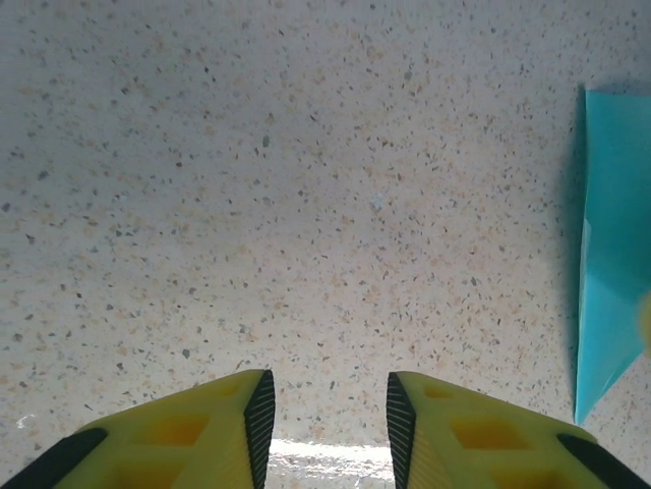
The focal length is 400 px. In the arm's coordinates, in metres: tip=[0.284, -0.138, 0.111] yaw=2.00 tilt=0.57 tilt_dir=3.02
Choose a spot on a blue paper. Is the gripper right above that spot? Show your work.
Blue paper: at (615, 247)
Spot straight below the gripper: (264, 315)
Offset right in the image: about 0.223 m
Offset up in the image: about 0.033 m
Image right, in the arm's axes = (cos(yaw), sin(yaw)) = (cos(2.00), sin(2.00)) = (-0.416, 0.909)
Image up, in the arm's axes = (-sin(yaw), cos(yaw)) = (-0.909, -0.416)
Move = offset right * image right + offset up * image up = 0.223 * (-0.416, 0.909) + 0.033 * (-0.909, -0.416) = (-0.123, 0.189) m
Target = tip + move = (0.284, -0.138) + (-0.123, 0.189) = (0.161, 0.051) m
Distance to move = sqrt((-0.123)^2 + 0.189^2) = 0.225 m
Lined up (within 0.02 m)? 0.225 >= 0.02, so no
